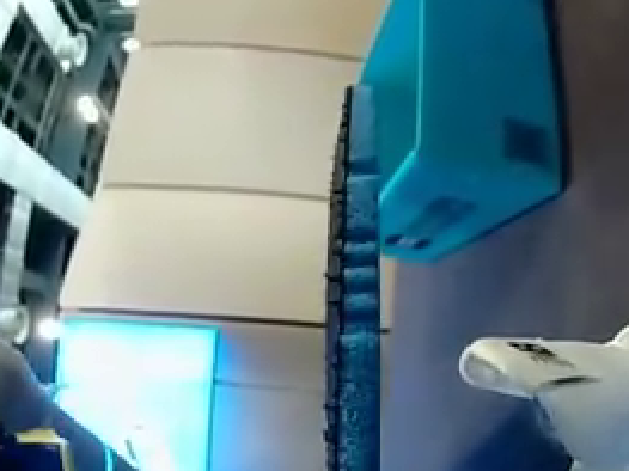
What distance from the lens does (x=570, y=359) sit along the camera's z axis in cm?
14.8

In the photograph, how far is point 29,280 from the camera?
5638 millimetres

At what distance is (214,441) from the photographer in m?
1.863

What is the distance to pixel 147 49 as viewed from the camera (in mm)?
2445

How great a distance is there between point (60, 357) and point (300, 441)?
1.028 metres

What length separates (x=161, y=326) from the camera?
1.829 m

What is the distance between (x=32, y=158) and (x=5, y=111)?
0.743 m

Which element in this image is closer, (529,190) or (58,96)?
(529,190)

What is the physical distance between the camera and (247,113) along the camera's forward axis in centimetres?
241.5

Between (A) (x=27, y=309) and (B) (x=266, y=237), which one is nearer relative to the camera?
(B) (x=266, y=237)

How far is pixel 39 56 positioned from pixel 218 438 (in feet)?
18.405

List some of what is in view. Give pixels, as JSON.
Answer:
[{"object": "insole", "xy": [355, 388]}]

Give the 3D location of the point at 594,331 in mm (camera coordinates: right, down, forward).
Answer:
(215, 64, 341)

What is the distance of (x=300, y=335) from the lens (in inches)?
78.22

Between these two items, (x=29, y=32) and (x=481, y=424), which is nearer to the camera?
(x=481, y=424)

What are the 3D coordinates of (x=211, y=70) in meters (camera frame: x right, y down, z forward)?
(-0.521, -0.862, 2.453)

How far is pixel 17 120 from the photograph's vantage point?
5.185 meters

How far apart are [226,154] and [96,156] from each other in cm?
428.9
